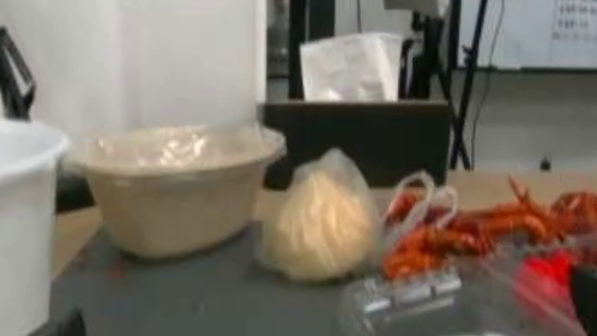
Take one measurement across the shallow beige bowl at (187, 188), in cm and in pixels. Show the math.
True size ≈ 13.2 cm
Opposite edges: (96, 200), (262, 180)
Apparent size = √((262 − 96)² + (200 − 180)²) = 167 px
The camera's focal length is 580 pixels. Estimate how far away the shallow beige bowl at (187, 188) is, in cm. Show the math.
Depth = focal length × true size ÷ apparent size = 580 × 13.2 ÷ 167 = 45.8 cm
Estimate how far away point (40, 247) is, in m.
0.273
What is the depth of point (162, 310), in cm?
38.1
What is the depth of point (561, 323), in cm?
32.5
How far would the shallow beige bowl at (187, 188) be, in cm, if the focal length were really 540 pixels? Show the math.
Depth = focal length × true size ÷ apparent size = 540 × 13.2 ÷ 167 = 42.7 cm
